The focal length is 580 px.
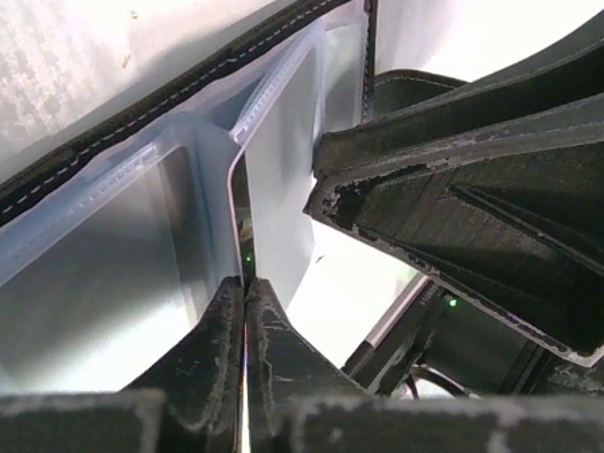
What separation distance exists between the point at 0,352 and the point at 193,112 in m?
0.064

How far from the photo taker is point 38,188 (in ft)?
0.341

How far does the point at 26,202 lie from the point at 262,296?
0.171ft

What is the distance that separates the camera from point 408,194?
0.150 m

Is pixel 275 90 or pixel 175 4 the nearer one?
pixel 175 4

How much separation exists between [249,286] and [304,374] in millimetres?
57

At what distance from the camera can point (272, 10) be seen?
13.8 cm

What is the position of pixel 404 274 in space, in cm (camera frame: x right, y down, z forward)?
(5.7, 2.8, 33.6)

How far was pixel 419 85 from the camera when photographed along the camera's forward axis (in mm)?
193

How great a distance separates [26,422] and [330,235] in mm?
193

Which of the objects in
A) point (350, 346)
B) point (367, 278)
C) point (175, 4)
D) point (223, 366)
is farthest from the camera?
point (350, 346)

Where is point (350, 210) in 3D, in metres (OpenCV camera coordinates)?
(0.012, -0.004, 0.154)

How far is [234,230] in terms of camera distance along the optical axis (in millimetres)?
142

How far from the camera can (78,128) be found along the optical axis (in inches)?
4.20

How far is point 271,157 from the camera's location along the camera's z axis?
0.160 m

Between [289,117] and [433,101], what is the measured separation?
0.141 feet

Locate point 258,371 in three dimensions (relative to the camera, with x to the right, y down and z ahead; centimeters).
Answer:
(-0.7, 2.2, 8.7)

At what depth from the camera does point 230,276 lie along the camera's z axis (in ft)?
0.465

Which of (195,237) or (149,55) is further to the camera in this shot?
(195,237)

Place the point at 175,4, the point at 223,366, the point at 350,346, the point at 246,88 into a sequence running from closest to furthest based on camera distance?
the point at 223,366 < the point at 175,4 < the point at 246,88 < the point at 350,346

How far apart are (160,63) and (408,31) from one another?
11.3cm

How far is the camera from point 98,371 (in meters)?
0.137

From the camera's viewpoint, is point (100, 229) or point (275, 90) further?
point (275, 90)
